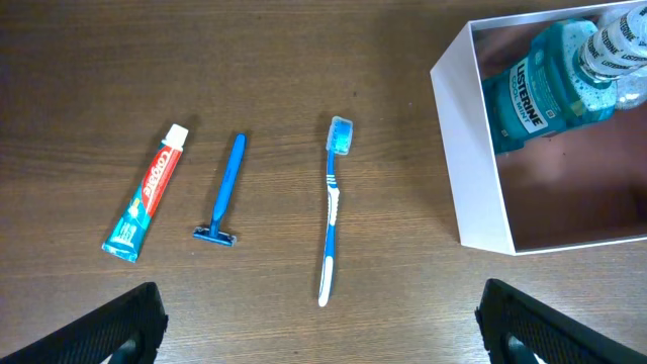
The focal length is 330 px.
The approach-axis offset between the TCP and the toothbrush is 250 millimeters.
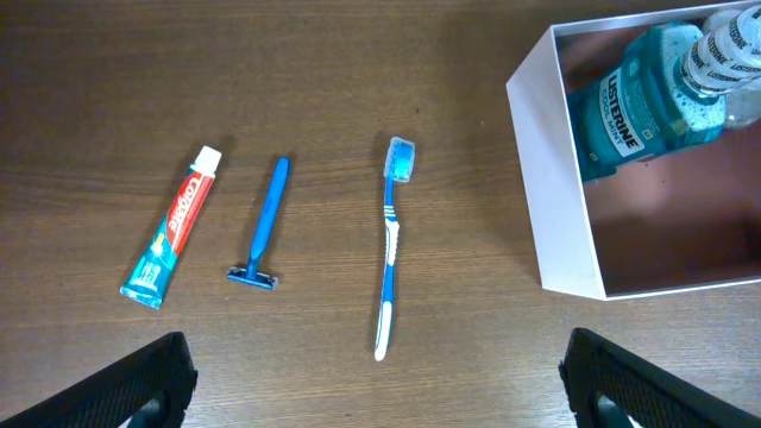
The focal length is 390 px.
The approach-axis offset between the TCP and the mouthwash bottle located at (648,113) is 162 millimeters.
